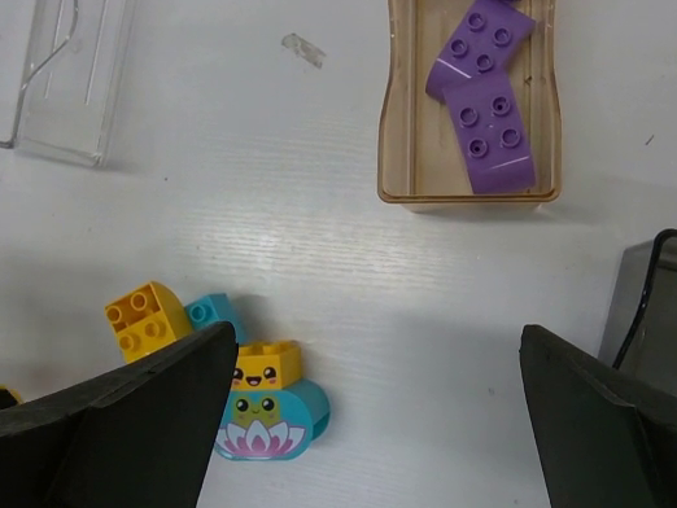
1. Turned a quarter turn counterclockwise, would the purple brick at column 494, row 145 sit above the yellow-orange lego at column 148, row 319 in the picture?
Yes
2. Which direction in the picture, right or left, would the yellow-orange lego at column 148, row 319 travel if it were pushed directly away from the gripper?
Left
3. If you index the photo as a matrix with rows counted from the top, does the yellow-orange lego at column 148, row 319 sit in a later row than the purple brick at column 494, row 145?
Yes
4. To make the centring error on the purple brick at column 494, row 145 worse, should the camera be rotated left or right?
Left
